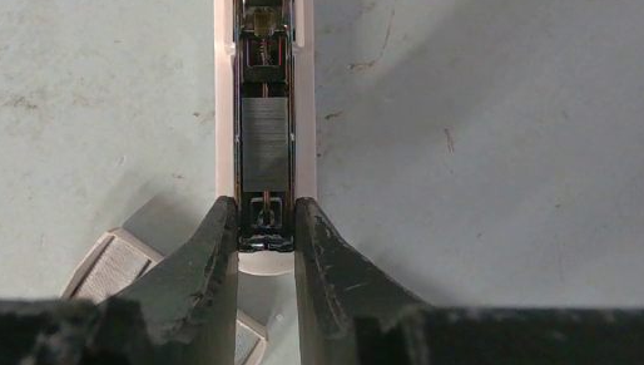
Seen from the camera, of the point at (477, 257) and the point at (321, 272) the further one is the point at (477, 257).
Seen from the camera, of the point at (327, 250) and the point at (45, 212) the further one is the point at (45, 212).
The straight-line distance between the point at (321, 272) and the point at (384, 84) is 0.092 m.
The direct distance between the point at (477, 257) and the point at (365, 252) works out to 0.035 m.
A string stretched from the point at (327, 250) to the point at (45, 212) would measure 0.099 m.
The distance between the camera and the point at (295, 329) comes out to 0.167 m.
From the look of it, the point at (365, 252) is 0.170 m from the camera.
